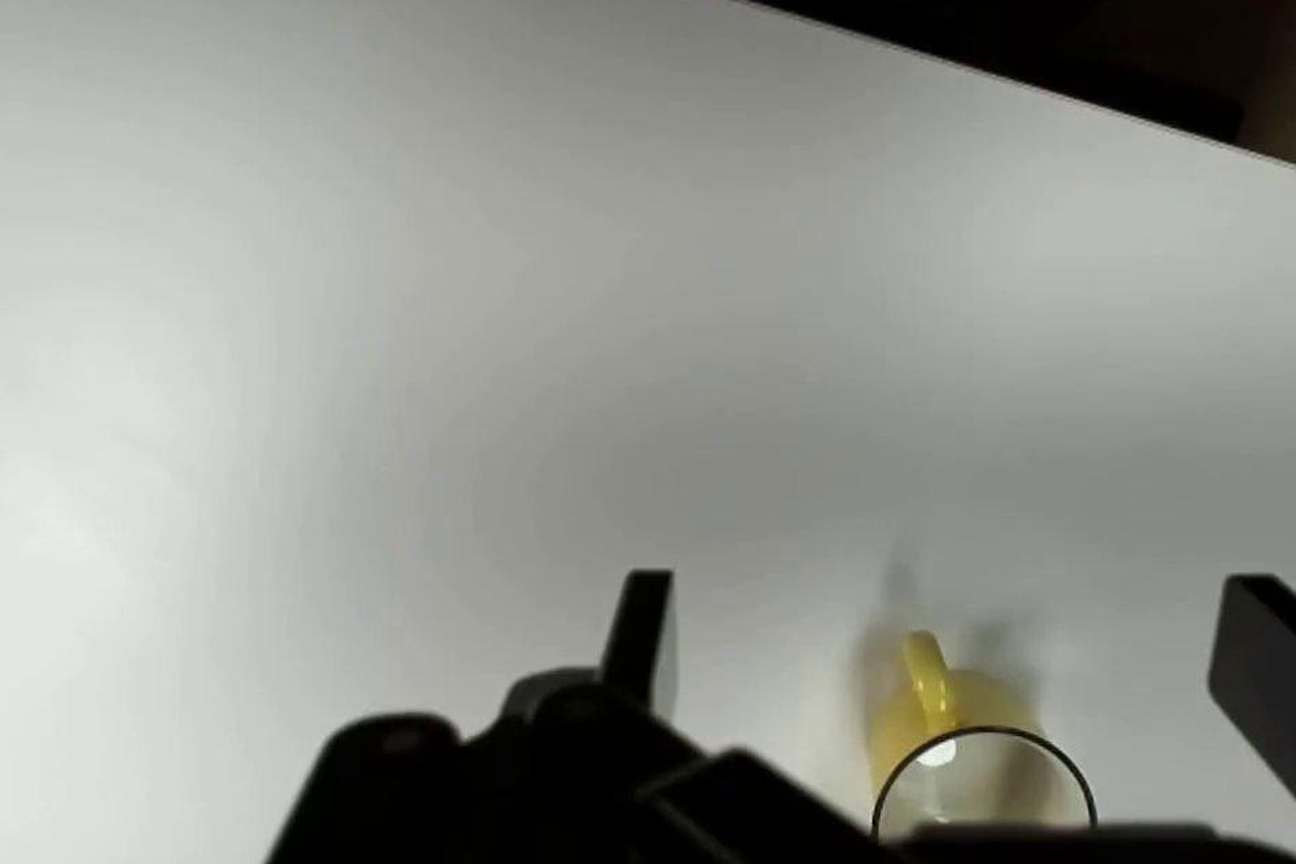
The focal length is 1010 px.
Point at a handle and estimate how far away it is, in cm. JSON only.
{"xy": [925, 663], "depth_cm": 43.8}
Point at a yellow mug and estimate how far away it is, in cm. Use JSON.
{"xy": [967, 762], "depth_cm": 51.3}
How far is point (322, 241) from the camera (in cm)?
47.7
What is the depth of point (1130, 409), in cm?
47.9
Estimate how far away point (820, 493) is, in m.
0.492
